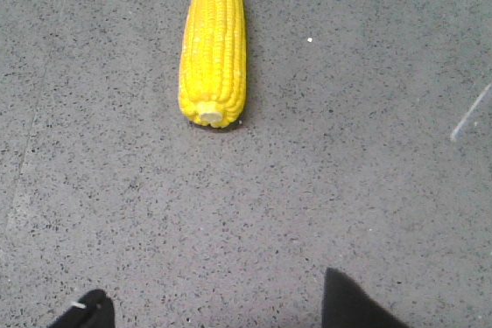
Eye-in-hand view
Am I, at my fingertips, closer than 10cm to the corn near (x=212, y=89)? True or false? -> false
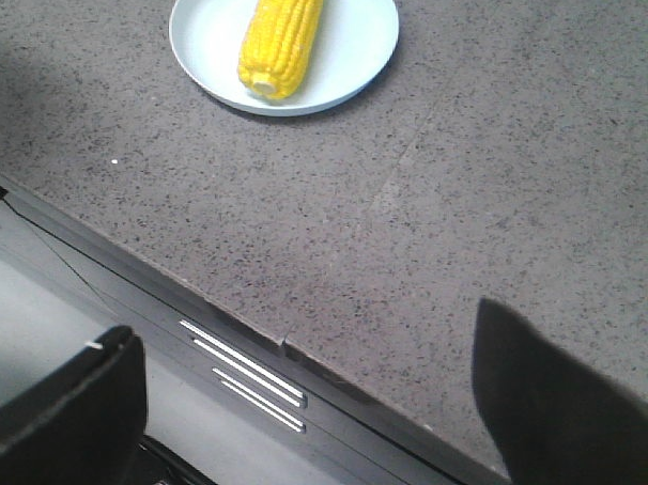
Am I, at my fingertips, closer than 79cm to the plate near (x=212, y=14)? True or false? -> true
